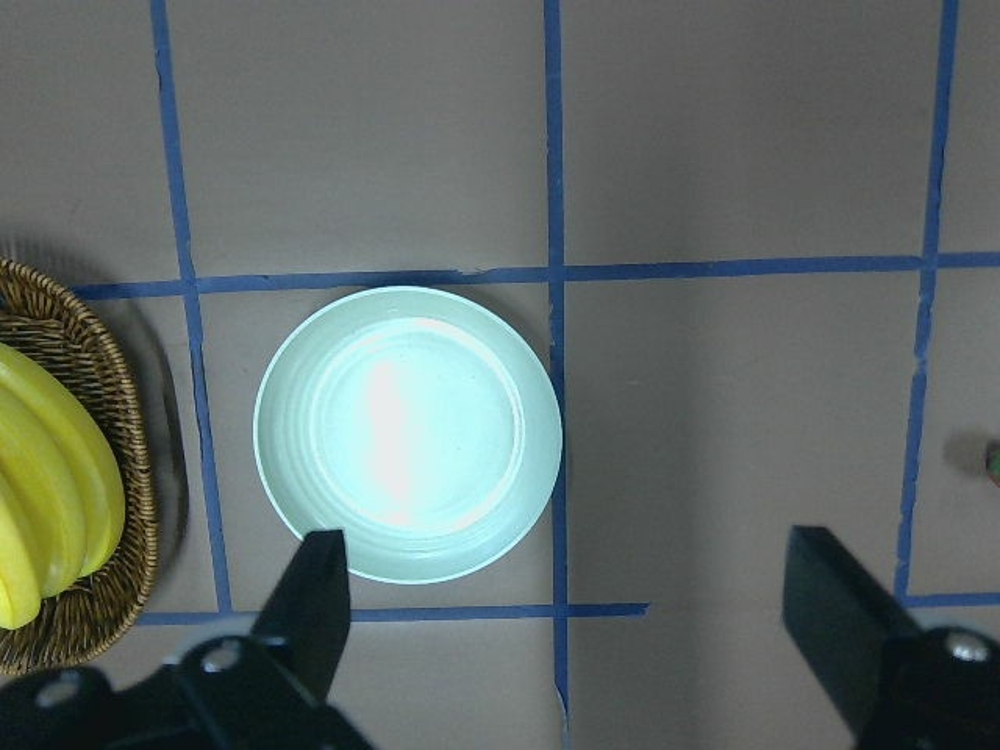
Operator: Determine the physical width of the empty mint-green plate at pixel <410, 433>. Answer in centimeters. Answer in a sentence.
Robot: From the image, the width of the empty mint-green plate at pixel <410, 433> is estimated at 19.9 centimeters.
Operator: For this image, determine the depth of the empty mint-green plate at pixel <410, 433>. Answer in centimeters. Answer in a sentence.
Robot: The distance between the lens and the empty mint-green plate at pixel <410, 433> is 48.8 centimeters.
